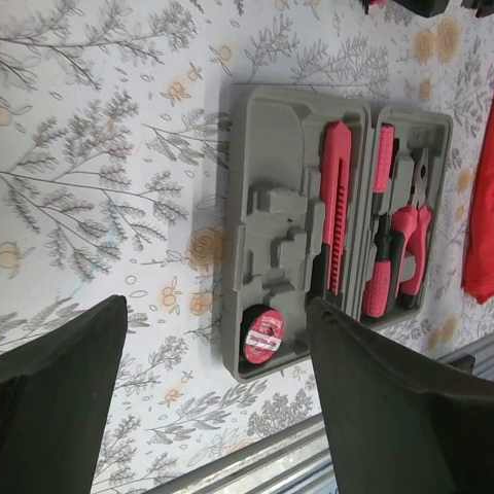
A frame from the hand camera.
<question>Which image half, left or right, should the arm drop a lid in so it is on the other side from the part of the floral cloth @ [65, 122]?</question>
<answer>right</answer>
<question>If the camera pans left, will the floral cloth @ [65, 122] drift toward the middle of the frame?</question>
<answer>yes</answer>
